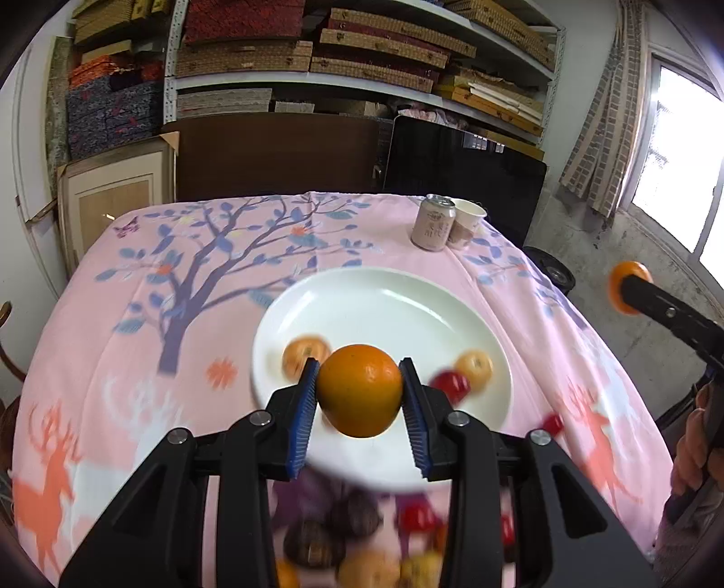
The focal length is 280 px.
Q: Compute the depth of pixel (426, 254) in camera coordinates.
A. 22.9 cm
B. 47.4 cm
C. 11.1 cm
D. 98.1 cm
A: B
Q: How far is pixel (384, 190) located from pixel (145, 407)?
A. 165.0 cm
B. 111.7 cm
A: B
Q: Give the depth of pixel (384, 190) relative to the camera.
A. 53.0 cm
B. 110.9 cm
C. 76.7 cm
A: B
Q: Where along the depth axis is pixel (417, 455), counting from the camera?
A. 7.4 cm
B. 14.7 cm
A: A
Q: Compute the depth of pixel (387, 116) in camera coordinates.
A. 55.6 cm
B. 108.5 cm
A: B
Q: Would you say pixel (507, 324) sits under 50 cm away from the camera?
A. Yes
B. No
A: A
